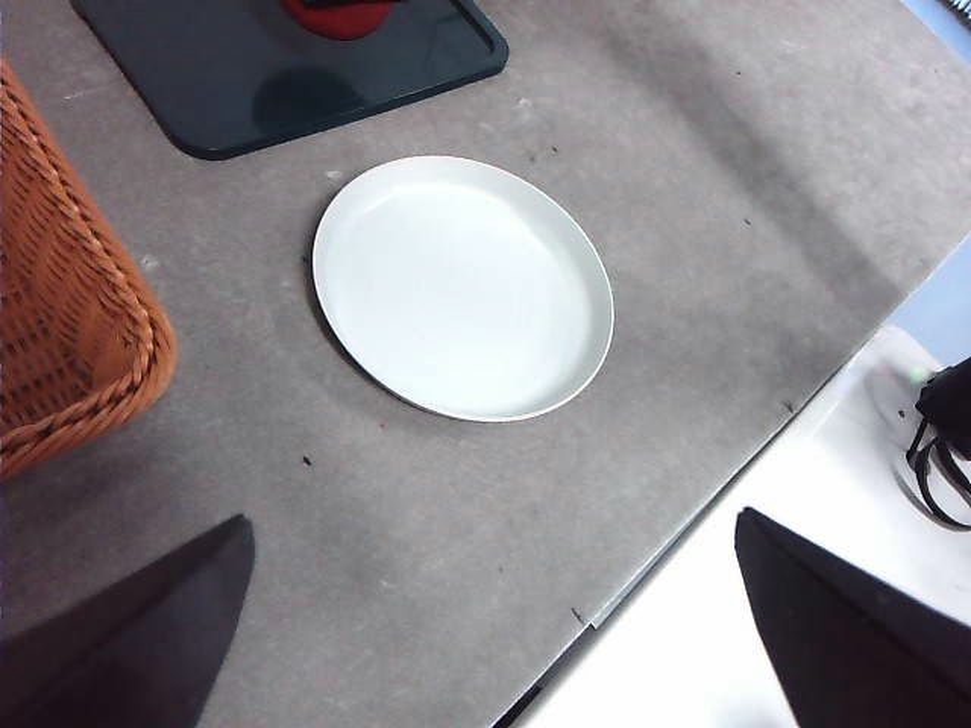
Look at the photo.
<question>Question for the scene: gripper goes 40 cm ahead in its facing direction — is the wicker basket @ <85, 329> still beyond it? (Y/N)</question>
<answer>N</answer>
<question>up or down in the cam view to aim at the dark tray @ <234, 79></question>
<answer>Up</answer>
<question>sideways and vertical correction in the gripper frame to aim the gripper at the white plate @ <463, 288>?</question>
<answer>2.2 cm left / 3.4 cm down</answer>
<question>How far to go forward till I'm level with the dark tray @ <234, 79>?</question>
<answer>36.7 cm</answer>
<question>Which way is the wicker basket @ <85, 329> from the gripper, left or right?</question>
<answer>Left</answer>
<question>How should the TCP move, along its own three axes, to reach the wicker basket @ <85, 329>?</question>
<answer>18.5 cm left / 2.3 cm down / 19.2 cm forward</answer>
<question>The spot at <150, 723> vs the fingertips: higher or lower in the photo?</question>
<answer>Lower</answer>
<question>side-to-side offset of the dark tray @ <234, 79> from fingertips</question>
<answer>16.6 cm left</answer>
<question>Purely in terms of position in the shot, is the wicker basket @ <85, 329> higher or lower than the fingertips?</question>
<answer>Higher</answer>
